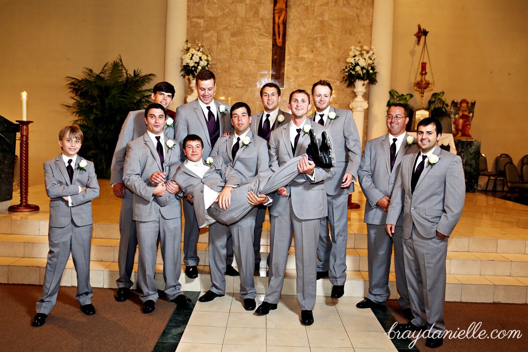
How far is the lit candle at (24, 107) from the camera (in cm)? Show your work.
Endpoints: (24, 91), (23, 121)
Physical size ≈ 36.1 cm
Size in pixels = √((24 - 23)² + (121 - 91)²) = 30 px
Focal length ≈ 460 px
Distance from the camera = focal length · physical size / size in pixels = 460 · 36.1 / 30 = 553.5 cm
